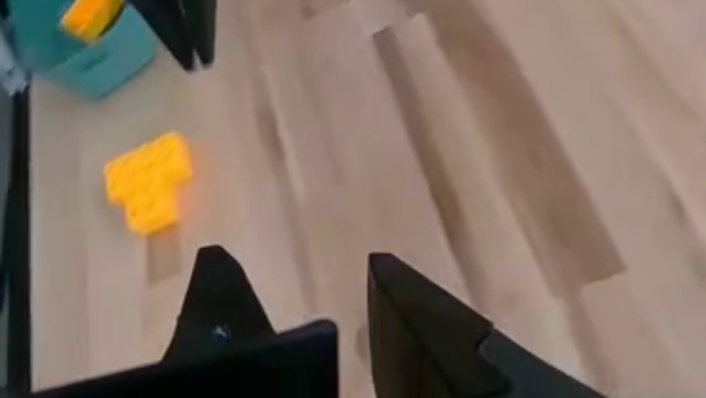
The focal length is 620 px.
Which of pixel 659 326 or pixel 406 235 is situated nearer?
pixel 659 326

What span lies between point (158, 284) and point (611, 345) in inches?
11.64

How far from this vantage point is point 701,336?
33.2cm

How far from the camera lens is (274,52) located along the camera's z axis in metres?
0.492

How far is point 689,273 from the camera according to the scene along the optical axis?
1.130 feet

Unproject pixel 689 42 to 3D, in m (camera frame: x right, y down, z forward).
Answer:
(0.210, -0.098, 0.393)

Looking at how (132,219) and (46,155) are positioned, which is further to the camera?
(46,155)

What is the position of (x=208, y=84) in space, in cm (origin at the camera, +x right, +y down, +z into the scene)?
(-12.0, -9.4, 49.9)

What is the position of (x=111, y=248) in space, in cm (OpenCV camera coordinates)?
(-18.6, 3.8, 46.6)

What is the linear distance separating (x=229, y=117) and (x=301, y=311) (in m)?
0.170

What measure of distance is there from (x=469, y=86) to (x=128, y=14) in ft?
0.906

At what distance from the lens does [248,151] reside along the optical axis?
0.462m

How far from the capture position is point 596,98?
397 millimetres

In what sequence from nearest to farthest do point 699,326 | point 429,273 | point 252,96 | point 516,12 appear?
1. point 699,326
2. point 429,273
3. point 516,12
4. point 252,96

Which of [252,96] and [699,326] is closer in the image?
[699,326]

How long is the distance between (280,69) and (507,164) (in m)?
0.194

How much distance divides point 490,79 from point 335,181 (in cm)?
12.7

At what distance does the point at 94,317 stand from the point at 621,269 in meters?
0.355

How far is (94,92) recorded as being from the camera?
0.518 m

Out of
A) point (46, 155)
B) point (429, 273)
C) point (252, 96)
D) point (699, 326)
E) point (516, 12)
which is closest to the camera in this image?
point (699, 326)

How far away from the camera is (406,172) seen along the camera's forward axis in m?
0.417

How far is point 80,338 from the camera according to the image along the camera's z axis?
1.452 feet

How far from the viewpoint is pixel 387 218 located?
40.9 cm
